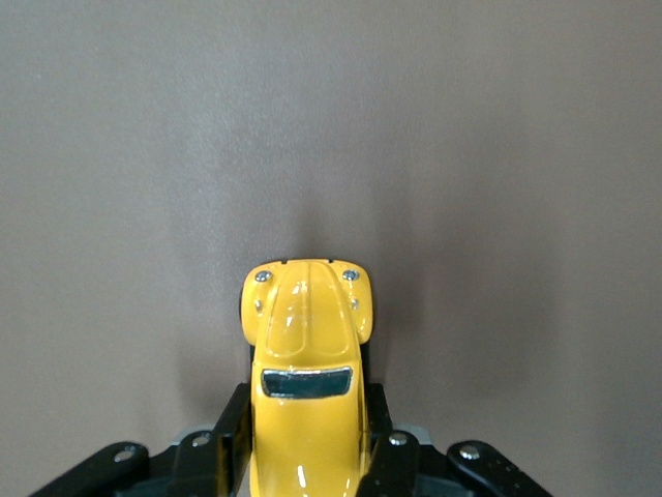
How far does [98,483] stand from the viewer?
97mm

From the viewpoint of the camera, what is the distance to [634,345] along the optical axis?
0.16 m

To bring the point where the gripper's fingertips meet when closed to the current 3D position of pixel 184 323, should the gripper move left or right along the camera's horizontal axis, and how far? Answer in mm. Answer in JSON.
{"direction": "left", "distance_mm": 48}

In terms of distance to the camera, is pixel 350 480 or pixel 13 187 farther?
pixel 13 187

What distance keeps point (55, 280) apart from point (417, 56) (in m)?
0.16

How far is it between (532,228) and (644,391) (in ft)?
0.27

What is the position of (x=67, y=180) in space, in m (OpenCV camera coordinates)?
(-0.102, -0.028, 0.151)

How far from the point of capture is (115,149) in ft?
0.49

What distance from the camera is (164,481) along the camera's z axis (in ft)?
0.34

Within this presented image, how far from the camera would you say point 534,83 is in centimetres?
15.1

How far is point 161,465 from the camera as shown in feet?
0.37

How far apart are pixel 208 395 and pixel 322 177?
0.319 feet

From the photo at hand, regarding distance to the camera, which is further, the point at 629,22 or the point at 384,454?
the point at 629,22

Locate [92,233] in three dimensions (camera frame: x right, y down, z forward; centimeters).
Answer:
(-9.3, -0.8, 15.3)

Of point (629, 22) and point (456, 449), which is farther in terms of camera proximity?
point (629, 22)

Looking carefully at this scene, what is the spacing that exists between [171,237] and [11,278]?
2.53 inches

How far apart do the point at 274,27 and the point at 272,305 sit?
0.10 meters

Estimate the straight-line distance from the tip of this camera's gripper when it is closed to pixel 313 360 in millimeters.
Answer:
41

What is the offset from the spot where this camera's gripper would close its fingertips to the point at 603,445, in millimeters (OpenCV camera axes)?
(122, 18, 0)

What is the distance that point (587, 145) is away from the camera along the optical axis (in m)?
0.15

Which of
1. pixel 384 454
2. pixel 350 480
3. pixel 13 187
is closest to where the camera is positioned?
pixel 384 454

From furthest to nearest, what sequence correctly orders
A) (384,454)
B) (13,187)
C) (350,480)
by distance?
1. (13,187)
2. (350,480)
3. (384,454)

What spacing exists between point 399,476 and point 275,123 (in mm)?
122

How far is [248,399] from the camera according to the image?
0.486 ft

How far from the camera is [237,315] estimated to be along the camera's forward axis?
157 millimetres

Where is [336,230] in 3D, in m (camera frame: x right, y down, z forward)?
(0.001, -0.009, 0.155)
